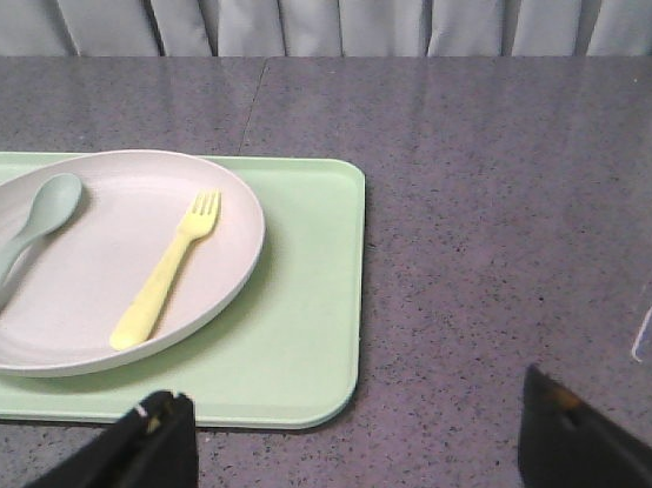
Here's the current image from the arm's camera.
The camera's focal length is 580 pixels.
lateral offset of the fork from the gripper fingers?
135 mm left.
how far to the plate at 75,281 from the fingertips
Something like 341 mm.
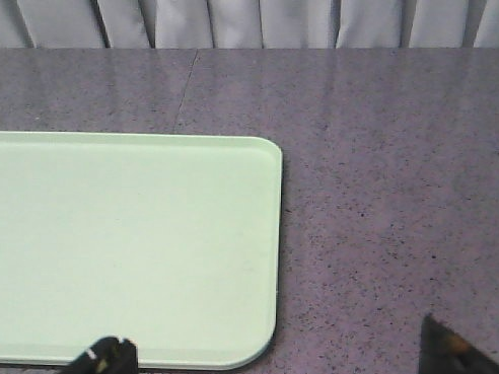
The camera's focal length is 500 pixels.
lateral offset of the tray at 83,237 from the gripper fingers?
151 mm left.
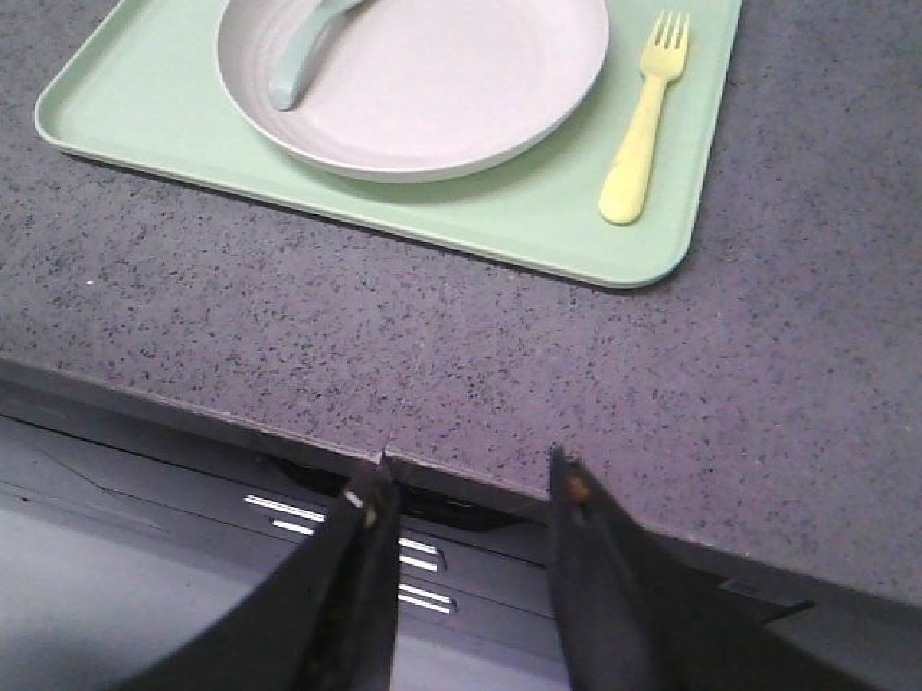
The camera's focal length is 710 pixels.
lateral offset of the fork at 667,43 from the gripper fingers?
123 mm right.
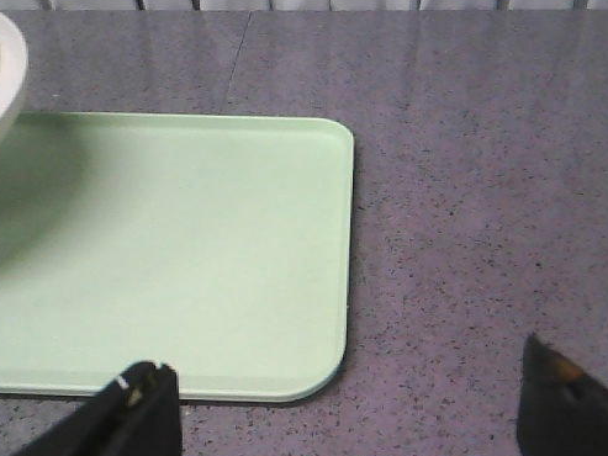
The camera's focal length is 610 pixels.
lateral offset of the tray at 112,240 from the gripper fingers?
151 mm left.
